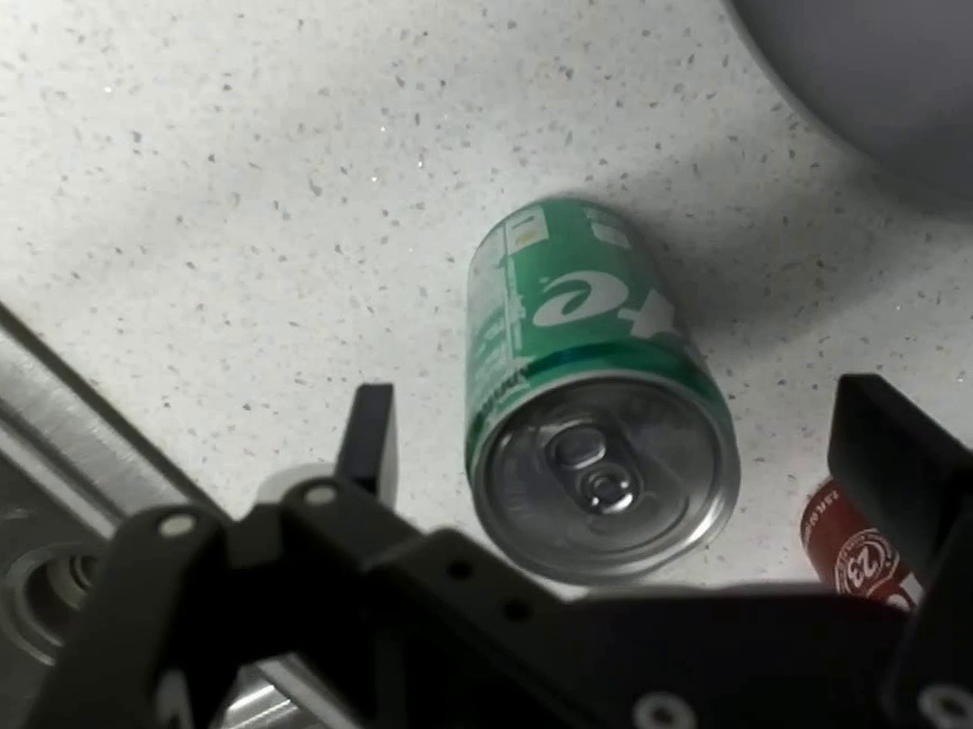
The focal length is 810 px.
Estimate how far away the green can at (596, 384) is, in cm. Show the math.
Real span ≈ 5.2 cm
Edges: (464, 451), (689, 338)
Apparent span = √((689 − 464)² + (451 − 338)²) = 252 px
Depth = focal length × real span / apparent span = 810 × 5.2 / 252 = 16.7 cm
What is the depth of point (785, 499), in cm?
30.0
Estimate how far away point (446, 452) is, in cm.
28.8
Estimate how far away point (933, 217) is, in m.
0.249
